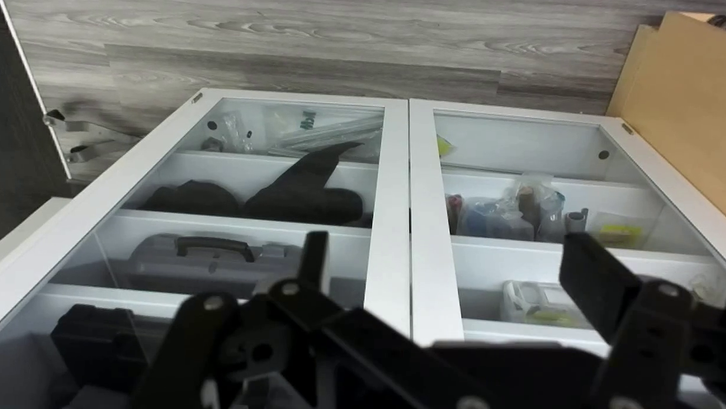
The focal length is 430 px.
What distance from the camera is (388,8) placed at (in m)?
1.21

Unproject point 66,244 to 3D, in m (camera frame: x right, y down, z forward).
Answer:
(-0.467, 0.062, 0.686)

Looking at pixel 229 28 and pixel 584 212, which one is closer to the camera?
pixel 584 212

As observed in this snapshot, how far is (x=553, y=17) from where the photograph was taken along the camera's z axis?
1.19 metres

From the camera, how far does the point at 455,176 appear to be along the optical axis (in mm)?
1017

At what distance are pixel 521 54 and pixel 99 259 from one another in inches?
46.39

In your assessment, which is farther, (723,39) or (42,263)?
(723,39)

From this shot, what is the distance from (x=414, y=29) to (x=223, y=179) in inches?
26.87

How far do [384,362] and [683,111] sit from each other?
121.1 centimetres

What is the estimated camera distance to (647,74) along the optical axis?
115.3 cm

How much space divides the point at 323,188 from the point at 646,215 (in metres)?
0.77

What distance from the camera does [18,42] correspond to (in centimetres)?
136.6

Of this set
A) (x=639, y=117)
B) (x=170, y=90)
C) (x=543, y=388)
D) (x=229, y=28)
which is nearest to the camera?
(x=543, y=388)

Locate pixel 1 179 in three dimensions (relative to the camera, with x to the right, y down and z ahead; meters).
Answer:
(-1.391, -0.095, 1.676)

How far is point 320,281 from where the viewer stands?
5.04 inches

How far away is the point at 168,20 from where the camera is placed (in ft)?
4.22

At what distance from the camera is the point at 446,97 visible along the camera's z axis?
4.427ft

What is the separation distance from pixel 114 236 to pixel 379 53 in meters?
0.86

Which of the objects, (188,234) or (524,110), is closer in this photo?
(188,234)

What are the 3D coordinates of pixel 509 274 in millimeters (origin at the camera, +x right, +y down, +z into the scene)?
(286, 137, 845)

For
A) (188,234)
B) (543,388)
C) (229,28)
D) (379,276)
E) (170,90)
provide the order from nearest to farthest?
(543,388) → (379,276) → (188,234) → (229,28) → (170,90)

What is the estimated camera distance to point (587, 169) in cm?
127.8

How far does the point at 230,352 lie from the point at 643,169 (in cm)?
116.6
